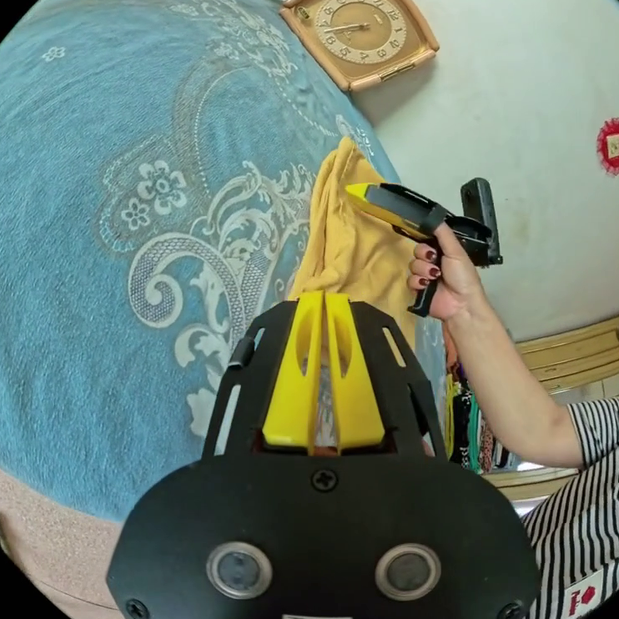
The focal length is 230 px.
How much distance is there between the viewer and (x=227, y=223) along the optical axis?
0.18m

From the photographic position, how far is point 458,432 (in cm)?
77.6

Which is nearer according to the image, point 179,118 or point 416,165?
point 179,118

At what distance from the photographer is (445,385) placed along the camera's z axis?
34.36 inches

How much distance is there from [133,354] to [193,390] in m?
0.04

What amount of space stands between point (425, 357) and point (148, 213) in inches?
27.97

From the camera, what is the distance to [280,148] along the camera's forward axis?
262 mm

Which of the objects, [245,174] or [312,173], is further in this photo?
[312,173]

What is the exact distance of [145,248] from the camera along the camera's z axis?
0.411ft

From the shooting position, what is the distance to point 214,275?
16.5cm

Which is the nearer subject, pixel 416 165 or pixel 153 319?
pixel 153 319

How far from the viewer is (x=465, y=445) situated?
0.72m

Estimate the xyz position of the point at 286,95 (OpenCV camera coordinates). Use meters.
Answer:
(-0.045, -0.363, 0.296)

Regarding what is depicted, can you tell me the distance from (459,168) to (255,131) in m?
0.95

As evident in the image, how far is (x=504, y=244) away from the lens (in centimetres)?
95.4

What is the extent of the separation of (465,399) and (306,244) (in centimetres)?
100.4

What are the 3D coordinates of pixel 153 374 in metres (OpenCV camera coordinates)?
(-0.092, 0.038, 0.116)

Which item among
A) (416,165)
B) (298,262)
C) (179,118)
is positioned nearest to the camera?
(179,118)

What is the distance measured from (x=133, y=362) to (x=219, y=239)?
0.364 feet

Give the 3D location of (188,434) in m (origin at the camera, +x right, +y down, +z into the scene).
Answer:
(-0.076, 0.078, 0.123)

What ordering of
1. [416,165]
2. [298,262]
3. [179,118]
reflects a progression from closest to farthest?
[179,118], [298,262], [416,165]

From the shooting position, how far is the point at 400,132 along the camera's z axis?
2.351 ft

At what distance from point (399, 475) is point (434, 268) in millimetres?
234
